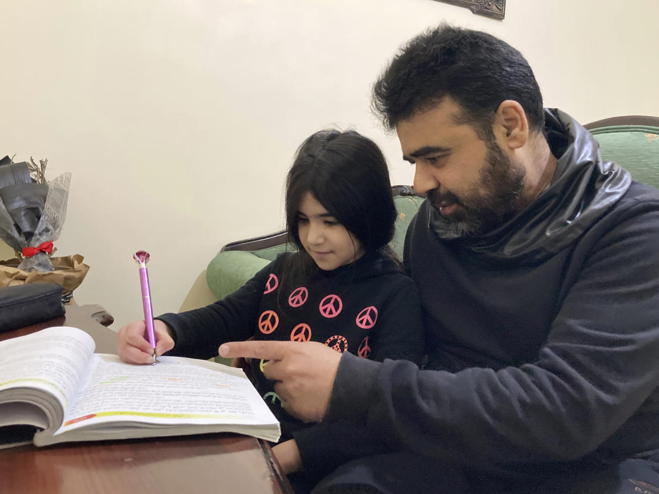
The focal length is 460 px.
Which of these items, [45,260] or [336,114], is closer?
[45,260]

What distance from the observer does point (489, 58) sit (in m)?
0.81

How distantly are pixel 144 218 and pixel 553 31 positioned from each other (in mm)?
2450

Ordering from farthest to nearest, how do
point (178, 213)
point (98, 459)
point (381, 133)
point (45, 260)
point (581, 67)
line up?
point (581, 67) → point (381, 133) → point (178, 213) → point (45, 260) → point (98, 459)

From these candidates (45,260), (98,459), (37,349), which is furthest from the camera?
(45,260)

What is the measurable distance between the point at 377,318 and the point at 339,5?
5.71 ft

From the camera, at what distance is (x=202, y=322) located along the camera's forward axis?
0.96 m

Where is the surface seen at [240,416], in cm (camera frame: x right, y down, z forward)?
(-10, 19, 50)

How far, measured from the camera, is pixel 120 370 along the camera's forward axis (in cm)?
63

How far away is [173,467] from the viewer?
42cm

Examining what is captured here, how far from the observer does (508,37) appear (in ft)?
8.32

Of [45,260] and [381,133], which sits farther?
[381,133]

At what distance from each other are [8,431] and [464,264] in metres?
0.74

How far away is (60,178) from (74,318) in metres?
0.66

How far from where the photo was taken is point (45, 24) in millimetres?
1611

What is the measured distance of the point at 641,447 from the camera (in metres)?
0.67

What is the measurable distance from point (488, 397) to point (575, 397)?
0.10m

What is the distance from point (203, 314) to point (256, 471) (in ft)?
1.94

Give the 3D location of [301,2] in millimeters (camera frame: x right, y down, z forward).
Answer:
(-123, -1078, 2028)

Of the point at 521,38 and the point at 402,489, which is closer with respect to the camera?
the point at 402,489

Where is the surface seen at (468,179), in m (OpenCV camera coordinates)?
(0.25, -0.12, 0.84)

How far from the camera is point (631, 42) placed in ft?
9.47

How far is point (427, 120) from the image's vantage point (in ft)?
2.72
